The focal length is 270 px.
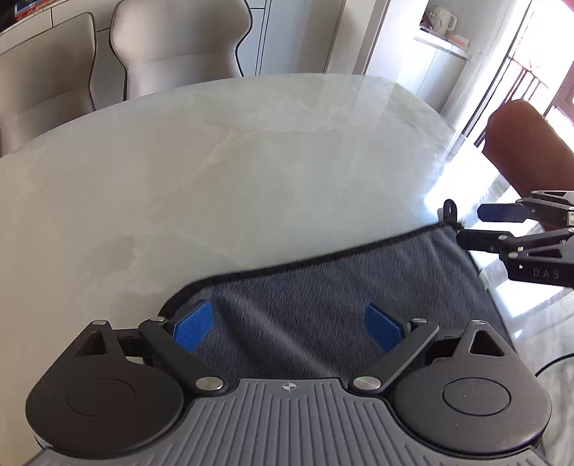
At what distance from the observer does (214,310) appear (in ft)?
0.58

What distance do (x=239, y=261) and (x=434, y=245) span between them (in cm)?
18.8

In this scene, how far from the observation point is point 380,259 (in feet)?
0.72

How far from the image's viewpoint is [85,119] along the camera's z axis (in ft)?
0.93

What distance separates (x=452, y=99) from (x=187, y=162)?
7.338ft

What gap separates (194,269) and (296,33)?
4.046ft

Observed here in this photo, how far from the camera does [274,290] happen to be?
0.629 ft

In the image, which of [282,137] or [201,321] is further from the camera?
[282,137]

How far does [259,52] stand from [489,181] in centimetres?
107.2

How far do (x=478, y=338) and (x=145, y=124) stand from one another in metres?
0.38

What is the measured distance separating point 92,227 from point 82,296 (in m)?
0.07

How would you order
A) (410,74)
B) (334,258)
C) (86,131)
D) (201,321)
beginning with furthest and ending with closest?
(410,74)
(86,131)
(334,258)
(201,321)

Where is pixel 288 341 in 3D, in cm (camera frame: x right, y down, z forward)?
(0.1, 6.7, 17.3)

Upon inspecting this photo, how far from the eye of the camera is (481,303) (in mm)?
213

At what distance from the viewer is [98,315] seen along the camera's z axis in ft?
0.54

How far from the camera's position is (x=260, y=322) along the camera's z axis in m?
0.18

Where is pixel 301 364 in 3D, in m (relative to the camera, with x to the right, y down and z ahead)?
(0.009, 0.081, 0.165)

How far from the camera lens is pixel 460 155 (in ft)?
1.24

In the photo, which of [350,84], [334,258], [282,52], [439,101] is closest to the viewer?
[334,258]

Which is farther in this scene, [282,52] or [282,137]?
[282,52]

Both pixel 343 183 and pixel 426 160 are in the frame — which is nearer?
pixel 343 183

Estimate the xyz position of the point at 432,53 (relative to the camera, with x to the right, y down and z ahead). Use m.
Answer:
(0.919, -1.202, 1.207)

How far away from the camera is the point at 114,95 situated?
0.66 metres
